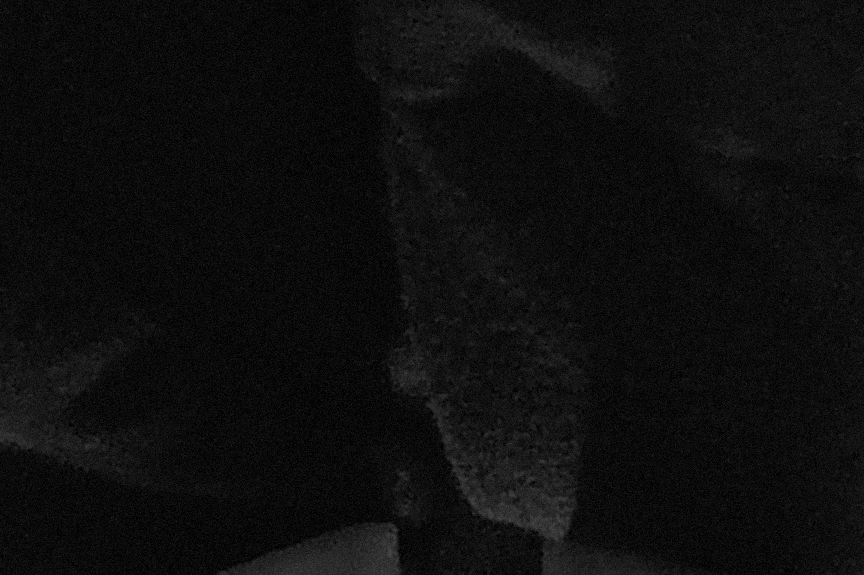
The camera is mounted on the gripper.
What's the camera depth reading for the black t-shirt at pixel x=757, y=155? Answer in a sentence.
That's 8.7 cm.
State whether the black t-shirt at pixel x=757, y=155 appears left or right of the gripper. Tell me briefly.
Right for the black t-shirt at pixel x=757, y=155.
